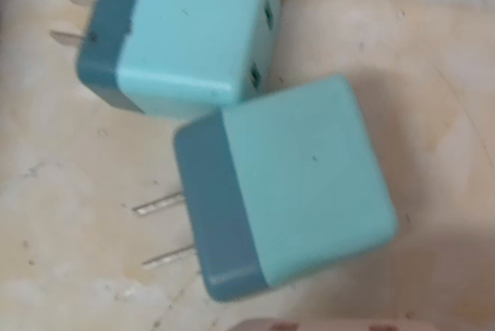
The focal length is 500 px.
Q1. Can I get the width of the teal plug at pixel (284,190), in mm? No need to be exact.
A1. Around 44 mm, I'd say.

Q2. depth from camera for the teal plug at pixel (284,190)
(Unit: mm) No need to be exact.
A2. Looks like 114 mm.

